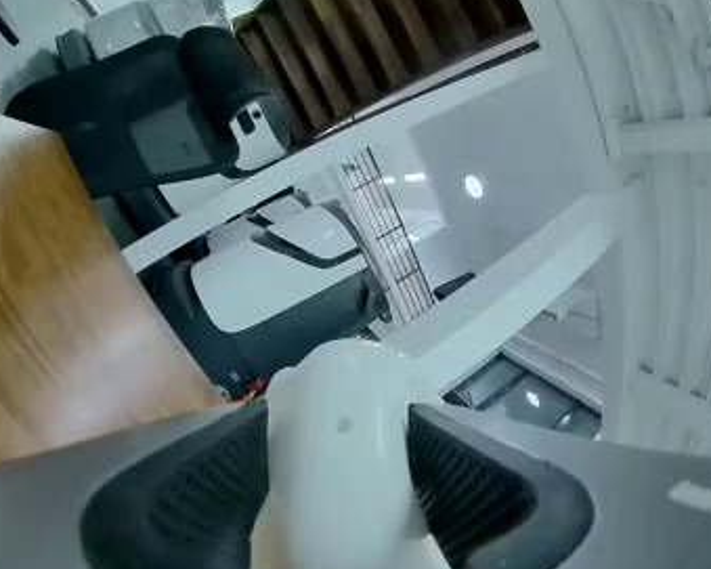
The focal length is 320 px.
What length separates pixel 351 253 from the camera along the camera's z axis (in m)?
1.524

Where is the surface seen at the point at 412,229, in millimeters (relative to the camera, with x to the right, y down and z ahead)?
(1383, -1313, 7548)

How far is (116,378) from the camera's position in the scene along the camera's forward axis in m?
0.294

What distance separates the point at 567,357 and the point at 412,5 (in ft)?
23.739

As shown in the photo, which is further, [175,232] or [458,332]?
[458,332]

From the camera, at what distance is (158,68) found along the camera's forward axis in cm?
62.9

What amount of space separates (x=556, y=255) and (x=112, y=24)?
2.740 meters

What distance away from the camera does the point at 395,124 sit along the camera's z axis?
1.209 m

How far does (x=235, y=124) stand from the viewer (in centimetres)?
156.0

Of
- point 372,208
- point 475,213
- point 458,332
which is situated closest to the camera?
point 458,332

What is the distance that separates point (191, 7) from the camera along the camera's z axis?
1.327 metres

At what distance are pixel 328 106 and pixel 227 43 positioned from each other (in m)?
2.062

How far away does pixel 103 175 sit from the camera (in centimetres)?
53.9

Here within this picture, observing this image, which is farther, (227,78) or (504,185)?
(504,185)

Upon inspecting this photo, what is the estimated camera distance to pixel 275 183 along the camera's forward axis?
111.8 cm

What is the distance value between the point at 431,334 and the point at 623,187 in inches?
56.16

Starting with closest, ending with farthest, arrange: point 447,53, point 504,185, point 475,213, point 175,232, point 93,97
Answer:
point 93,97 < point 175,232 < point 447,53 < point 504,185 < point 475,213

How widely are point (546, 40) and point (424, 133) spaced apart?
16.429ft

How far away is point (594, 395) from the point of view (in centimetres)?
564.3

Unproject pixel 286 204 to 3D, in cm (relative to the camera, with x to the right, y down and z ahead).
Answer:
(-51.5, -59.2, 226.3)

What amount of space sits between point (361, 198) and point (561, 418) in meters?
6.662

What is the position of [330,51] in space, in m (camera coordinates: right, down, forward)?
(-0.186, -1.886, 2.165)

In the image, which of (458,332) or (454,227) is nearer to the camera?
(458,332)
